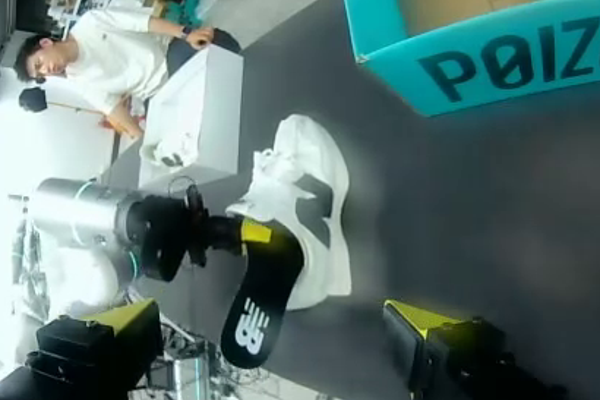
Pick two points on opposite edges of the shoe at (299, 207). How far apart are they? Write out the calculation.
Physical size ≈ 22.7 cm
Edges: (265, 152), (350, 289)
Apparent size = √((350 - 265)² + (289 - 152)²) = 161 px
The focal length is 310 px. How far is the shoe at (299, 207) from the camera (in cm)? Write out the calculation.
Depth = focal length · physical size / apparent size = 310 · 22.7 / 161 = 43.7 cm
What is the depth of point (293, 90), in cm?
54.6
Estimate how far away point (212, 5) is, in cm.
276.7
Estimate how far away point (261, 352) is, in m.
0.288
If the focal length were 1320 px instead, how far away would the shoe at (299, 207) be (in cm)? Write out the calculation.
Depth = focal length · physical size / apparent size = 1320 · 22.7 / 161 = 186.1 cm
